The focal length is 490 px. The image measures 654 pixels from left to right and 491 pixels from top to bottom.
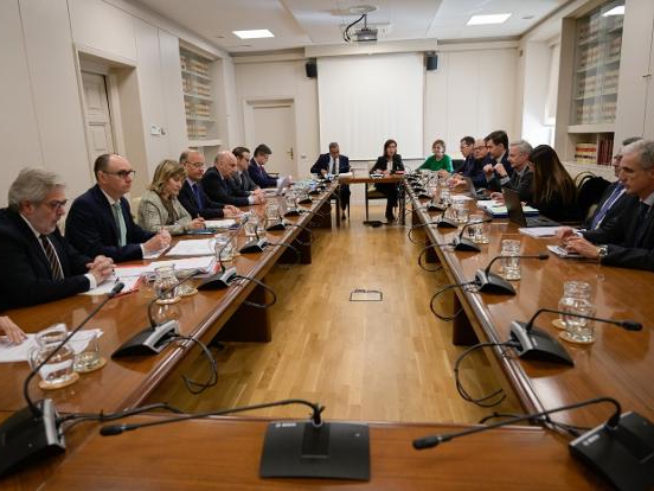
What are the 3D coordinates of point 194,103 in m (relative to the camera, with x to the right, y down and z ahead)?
(-2.13, -2.28, 7.87)

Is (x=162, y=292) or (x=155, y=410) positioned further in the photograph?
(x=162, y=292)

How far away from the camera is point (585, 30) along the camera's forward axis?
19.6 feet

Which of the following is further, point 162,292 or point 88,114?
point 88,114

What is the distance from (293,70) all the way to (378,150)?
209cm

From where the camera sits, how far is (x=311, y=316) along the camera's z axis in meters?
3.44

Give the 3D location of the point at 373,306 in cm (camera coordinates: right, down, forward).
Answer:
(34, 45, 358)

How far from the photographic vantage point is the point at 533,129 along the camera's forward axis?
7955 mm

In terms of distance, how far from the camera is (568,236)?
2.30 meters

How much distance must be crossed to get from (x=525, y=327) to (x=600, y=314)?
1.27 ft

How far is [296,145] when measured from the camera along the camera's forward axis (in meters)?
9.07

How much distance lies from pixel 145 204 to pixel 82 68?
2.58 m

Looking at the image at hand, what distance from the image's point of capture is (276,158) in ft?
31.0

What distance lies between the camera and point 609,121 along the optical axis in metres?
5.36

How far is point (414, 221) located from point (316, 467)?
5.88 meters

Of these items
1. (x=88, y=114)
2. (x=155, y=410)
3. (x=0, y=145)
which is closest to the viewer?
(x=155, y=410)

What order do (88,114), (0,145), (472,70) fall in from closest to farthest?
1. (0,145)
2. (88,114)
3. (472,70)

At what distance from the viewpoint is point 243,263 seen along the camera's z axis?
2292 millimetres

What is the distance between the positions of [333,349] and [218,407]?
2.70 ft

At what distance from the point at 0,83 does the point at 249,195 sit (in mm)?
2234

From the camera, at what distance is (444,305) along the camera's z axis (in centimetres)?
364

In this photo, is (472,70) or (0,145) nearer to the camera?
(0,145)

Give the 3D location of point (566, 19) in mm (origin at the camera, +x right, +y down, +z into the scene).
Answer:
(2950, -2776, 6060)
